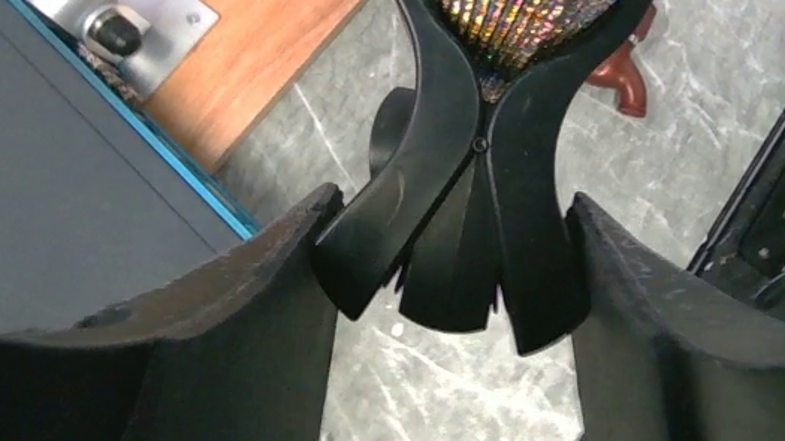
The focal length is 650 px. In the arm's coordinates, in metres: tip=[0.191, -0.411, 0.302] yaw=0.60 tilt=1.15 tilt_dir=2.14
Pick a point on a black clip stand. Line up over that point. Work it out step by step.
Black clip stand: at (450, 220)
Where the gripper would land: (460, 202)
Offset right in the picture ~ -0.003 m
Offset up in the picture ~ -0.008 m
Picture right, in the arm's axes = (cos(yaw), sin(yaw)) = (cos(0.60), sin(0.60)) = (0.825, 0.565)
Picture up, in the arm's axes = (-sin(yaw), cos(yaw)) = (-0.565, 0.825)
Move = offset right * picture right + offset up * picture up = -0.003 * (0.825, 0.565) + (-0.008) * (-0.565, 0.825) = (0.002, -0.008) m
Goal = tip + move = (0.191, -0.411) + (0.002, -0.008) = (0.193, -0.419) m
Distance to move = sqrt(0.002**2 + (-0.008)**2) = 0.008 m
Lined up to begin with (within 0.02 m)? 0.008 < 0.02, so yes
